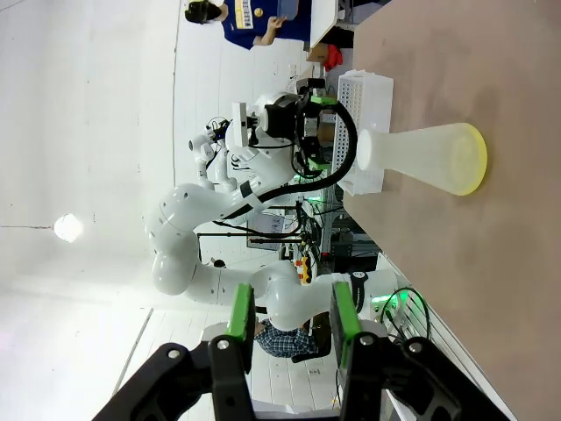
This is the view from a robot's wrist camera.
Depth check: which is nearer the camera, the spot at 48,256 or the spot at 476,84?
the spot at 476,84
Depth check: which is nearer the camera, the spot at 124,337 or the spot at 27,134?
the spot at 124,337
Depth check: which is nearer the camera, the spot at 122,162 or the spot at 408,264?
the spot at 408,264
What's the range from the camera to the spot at 471,153? Round it.
0.4 meters
